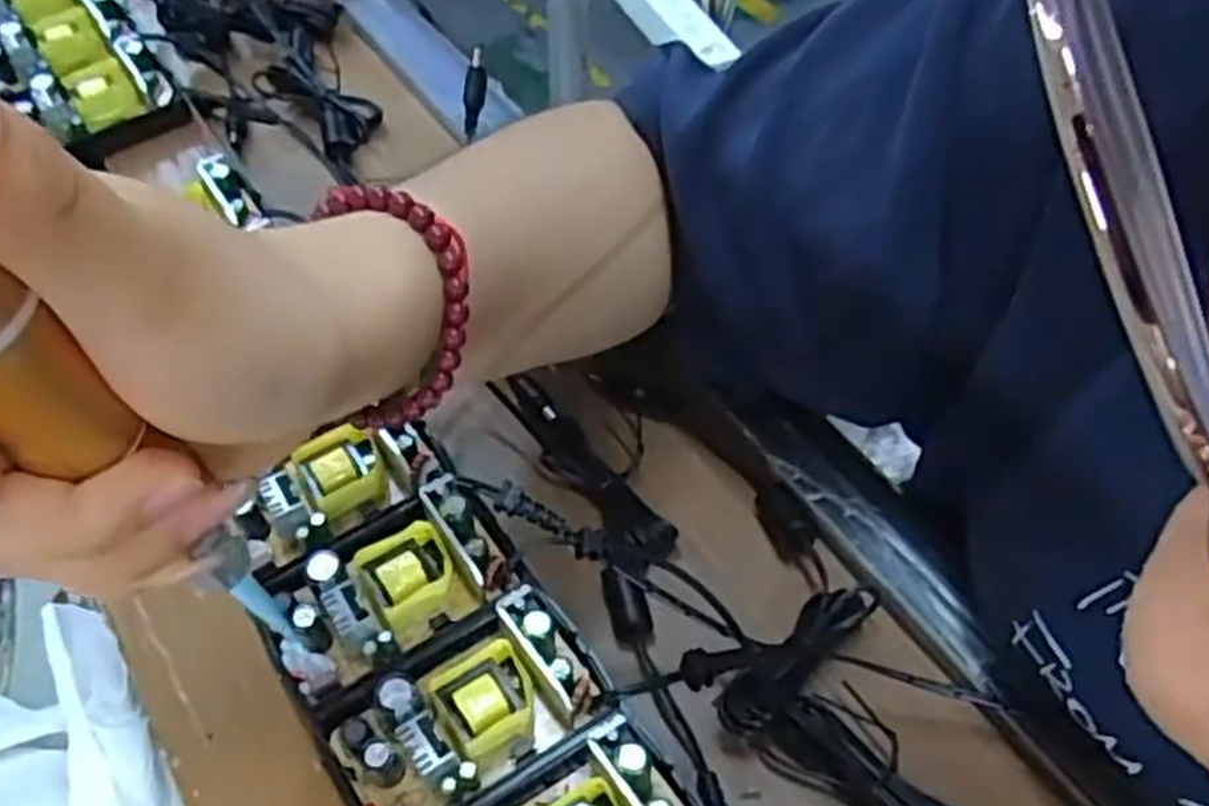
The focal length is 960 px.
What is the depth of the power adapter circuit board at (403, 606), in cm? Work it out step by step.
Endpoints: (277, 655), (496, 525)
Actual size: about 8.1 cm
Size in the image = sqrt((496 - 277)^2 + (655 - 525)^2) = 255 px
Depth = focal length * actual size / size in the image = 960 * 8.1 / 255 = 30.5 cm
